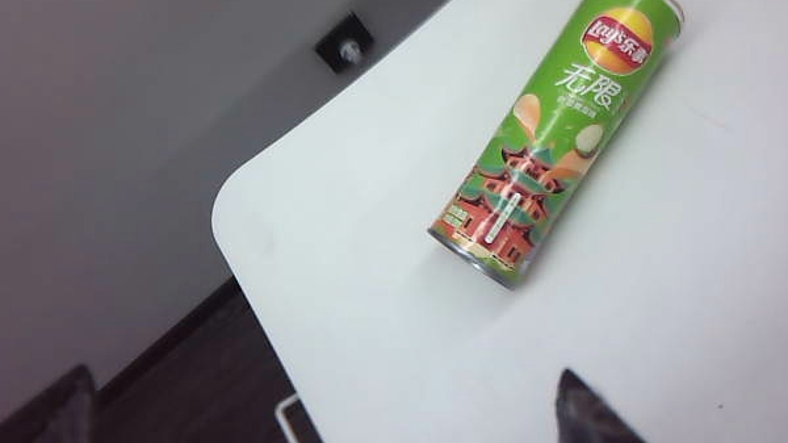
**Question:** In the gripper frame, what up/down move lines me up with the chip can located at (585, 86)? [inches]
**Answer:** down: 2.5 in

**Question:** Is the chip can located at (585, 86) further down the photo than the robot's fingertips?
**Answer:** no

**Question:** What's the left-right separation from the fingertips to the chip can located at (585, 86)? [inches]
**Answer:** right: 5.3 in

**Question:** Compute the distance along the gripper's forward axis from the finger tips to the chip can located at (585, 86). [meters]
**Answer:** 0.278 m

